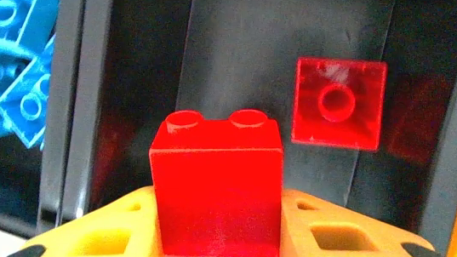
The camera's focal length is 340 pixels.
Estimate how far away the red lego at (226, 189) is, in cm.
8.4
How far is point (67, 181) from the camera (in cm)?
11.6
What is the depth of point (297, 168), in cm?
17.3
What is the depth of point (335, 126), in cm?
13.3
